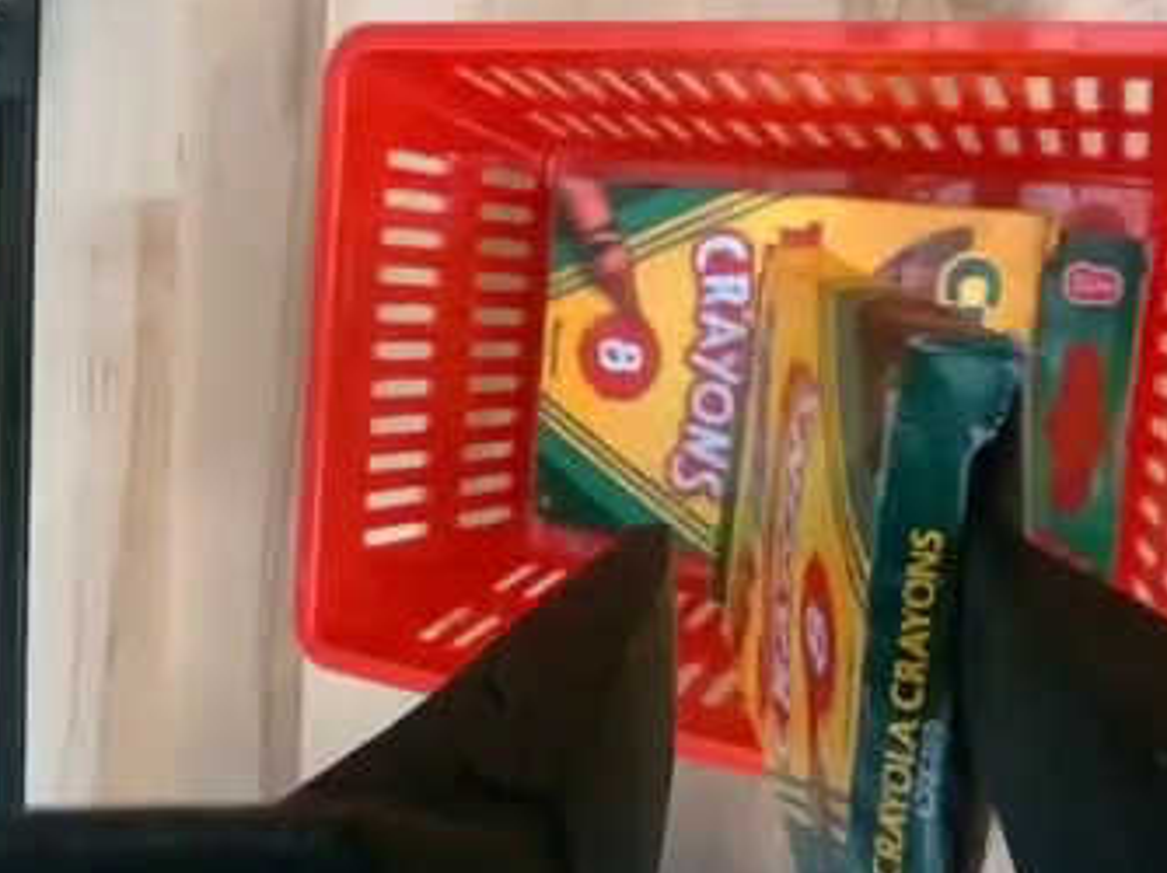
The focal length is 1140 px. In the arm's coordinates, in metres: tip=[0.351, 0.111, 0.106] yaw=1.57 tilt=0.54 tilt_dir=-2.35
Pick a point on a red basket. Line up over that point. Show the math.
Red basket: at (476, 109)
Going straight down, the gripper lands at: (1019, 475)
Error right in the picture ≈ -0.093 m
Error up in the picture ≈ 0.068 m
Picture right, in the arm's axes = (cos(yaw), sin(yaw)) = (cos(1.57), sin(1.57)) = (0.001, 1.000)
Picture up, in the arm's axes = (-sin(yaw), cos(yaw)) = (-1.000, 0.001)
Move = error right × picture right + error up × picture up = -0.093 × (0.001, 1.000) + 0.068 × (-1.000, 0.001) = (-0.068, -0.093) m
Target = tip + move = (0.351, 0.111) + (-0.068, -0.093) = (0.283, 0.018) m
Distance to move = √((-0.068)² + (-0.093)²) = 0.115 m
Lined up to begin with (within 0.02 m)? 0.115 ≥ 0.02, so no
